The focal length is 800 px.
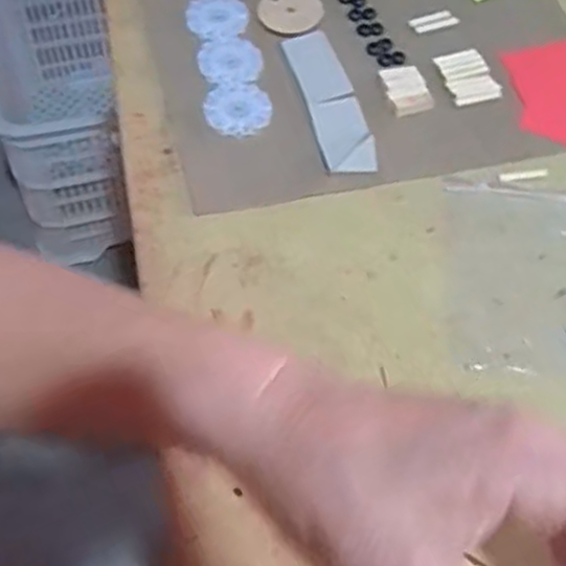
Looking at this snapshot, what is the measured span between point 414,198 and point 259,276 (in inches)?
4.01

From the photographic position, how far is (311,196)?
447 millimetres

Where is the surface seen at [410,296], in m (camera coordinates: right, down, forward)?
(0.066, 0.007, 0.420)

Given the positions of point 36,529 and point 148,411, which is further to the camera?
point 36,529

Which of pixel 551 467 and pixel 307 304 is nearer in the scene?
pixel 551 467

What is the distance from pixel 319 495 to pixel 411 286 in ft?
0.641

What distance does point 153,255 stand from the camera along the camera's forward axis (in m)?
0.422

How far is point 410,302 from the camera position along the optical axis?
418 mm

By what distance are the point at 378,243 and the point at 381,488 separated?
211 mm

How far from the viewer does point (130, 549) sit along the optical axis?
3.462ft

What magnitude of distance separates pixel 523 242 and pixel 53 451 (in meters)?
0.858

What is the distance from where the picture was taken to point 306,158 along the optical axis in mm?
458

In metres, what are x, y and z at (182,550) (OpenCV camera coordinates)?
(-0.042, 0.112, 0.346)

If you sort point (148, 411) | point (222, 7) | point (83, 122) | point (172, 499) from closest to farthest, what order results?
point (148, 411)
point (172, 499)
point (222, 7)
point (83, 122)

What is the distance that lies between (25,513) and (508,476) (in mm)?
978

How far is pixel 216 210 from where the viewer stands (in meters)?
0.440

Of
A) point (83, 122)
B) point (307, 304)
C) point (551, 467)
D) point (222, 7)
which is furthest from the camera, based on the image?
point (83, 122)

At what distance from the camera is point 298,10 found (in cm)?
52.6

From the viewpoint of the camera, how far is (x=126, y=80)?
48.5 centimetres

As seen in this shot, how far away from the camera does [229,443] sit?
261mm

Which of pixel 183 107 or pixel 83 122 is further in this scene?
pixel 83 122

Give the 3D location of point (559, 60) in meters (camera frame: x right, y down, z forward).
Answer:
(0.180, -0.146, 0.517)

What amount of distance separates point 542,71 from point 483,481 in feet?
1.164
